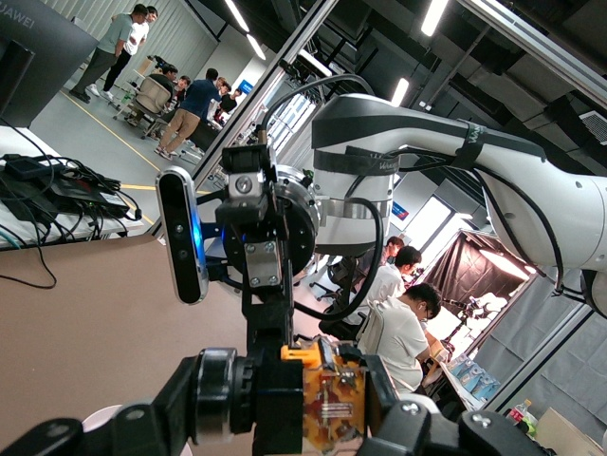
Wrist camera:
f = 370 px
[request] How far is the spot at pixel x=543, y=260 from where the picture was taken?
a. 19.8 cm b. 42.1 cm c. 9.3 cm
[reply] b.
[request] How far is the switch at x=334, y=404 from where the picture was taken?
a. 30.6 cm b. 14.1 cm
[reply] b.
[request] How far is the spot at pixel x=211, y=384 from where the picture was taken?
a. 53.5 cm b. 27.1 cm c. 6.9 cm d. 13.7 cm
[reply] d.
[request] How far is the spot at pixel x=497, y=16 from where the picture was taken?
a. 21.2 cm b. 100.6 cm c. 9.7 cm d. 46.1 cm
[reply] b.
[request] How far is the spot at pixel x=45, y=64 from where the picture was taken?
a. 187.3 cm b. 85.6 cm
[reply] b.
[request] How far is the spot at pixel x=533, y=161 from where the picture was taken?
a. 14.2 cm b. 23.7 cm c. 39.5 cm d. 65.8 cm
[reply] c.
